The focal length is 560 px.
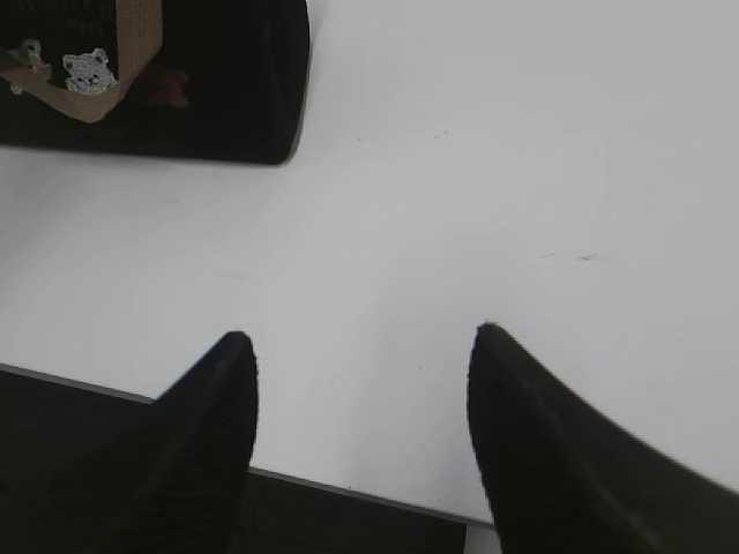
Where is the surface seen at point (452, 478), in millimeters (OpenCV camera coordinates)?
(42, 117, 300)

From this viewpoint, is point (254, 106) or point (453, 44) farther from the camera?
point (453, 44)

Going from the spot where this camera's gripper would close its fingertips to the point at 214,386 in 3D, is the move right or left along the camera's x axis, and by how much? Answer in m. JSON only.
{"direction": "left", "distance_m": 0.025}

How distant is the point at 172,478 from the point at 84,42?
0.35 meters

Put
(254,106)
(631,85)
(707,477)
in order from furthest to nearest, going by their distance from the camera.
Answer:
(631,85), (254,106), (707,477)

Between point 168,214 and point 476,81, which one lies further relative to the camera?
point 476,81

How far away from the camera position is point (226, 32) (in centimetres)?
33.5

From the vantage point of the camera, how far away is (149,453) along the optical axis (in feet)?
0.25

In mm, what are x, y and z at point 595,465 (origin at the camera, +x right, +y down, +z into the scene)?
(28, 26, 72)

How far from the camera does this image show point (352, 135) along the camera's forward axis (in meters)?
0.42

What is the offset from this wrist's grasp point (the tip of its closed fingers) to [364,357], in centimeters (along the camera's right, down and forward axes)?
(-0.3, 3.4, 21.2)

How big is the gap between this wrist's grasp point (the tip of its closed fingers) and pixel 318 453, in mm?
205

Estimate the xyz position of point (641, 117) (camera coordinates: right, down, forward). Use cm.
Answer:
(19.9, -10.3, 42.1)

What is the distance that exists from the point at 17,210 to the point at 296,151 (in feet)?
0.63

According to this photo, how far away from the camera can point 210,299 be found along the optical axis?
353mm

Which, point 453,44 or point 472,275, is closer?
point 472,275

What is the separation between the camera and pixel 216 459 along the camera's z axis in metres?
0.09

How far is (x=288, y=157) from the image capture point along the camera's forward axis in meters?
0.41

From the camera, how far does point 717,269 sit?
35.9cm

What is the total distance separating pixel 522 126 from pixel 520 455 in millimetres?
363

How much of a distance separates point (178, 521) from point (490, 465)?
58mm

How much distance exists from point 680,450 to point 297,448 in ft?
0.68

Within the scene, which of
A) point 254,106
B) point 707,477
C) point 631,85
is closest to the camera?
point 707,477

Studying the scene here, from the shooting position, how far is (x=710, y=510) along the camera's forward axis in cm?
6.1

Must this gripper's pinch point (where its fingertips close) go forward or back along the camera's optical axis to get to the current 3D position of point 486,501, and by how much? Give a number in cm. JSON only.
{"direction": "forward", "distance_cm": 17.4}

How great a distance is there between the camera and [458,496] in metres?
0.30

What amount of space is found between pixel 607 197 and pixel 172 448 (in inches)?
14.52
